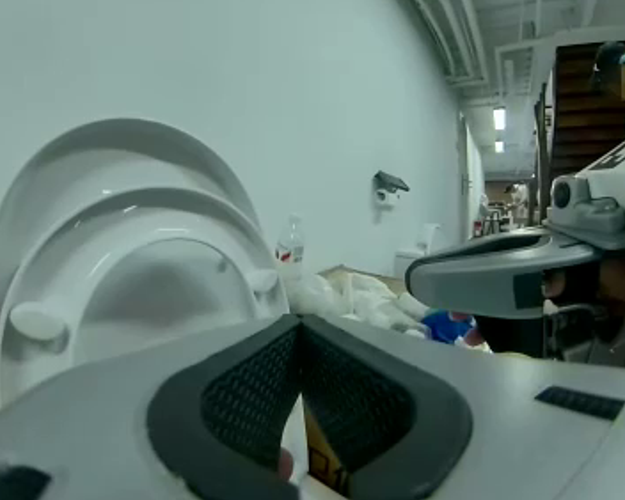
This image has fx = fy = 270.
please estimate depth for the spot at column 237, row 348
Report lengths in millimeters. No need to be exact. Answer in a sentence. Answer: It's roughly 86 millimeters from the lens.
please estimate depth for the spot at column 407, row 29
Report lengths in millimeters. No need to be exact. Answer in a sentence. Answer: It's roughly 1588 millimeters from the lens.
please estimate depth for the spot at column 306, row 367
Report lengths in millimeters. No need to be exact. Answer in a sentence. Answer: It's roughly 109 millimeters from the lens.
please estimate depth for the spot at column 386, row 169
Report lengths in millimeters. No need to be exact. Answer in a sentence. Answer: It's roughly 1362 millimeters from the lens.
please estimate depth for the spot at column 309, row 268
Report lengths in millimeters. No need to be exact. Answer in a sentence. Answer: It's roughly 927 millimeters from the lens.
